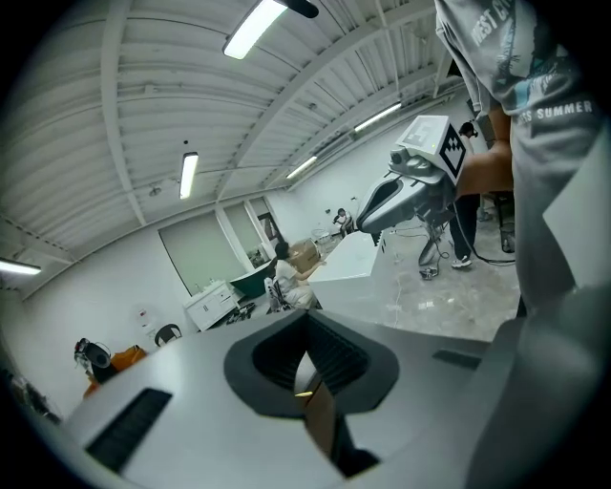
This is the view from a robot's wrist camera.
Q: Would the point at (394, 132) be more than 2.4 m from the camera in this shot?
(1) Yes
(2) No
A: 1
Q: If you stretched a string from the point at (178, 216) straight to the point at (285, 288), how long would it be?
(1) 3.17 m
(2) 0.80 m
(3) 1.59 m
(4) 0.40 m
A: 1
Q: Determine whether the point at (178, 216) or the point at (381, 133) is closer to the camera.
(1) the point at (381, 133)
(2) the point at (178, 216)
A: 2
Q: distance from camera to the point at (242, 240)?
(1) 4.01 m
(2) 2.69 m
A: 1
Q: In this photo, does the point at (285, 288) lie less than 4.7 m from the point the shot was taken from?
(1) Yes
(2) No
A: 1
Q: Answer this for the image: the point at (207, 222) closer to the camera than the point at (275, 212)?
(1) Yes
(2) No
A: 1
